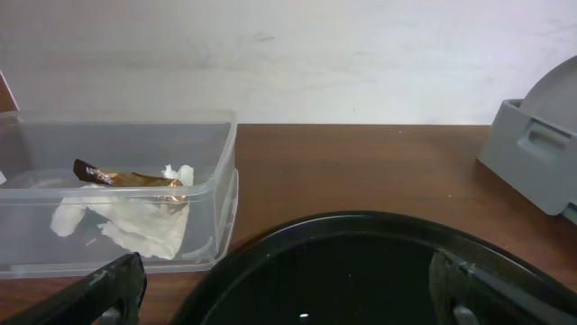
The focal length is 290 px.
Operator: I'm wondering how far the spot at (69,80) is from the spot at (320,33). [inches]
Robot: roughly 19.5 inches
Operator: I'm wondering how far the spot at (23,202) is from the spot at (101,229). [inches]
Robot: roughly 2.4 inches
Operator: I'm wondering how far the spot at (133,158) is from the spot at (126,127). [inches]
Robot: roughly 2.1 inches
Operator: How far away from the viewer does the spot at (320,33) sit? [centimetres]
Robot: roughly 53.7 centimetres
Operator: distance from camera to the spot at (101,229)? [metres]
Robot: roughly 0.272 metres
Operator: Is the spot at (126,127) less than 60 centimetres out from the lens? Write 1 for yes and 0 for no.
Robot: 1
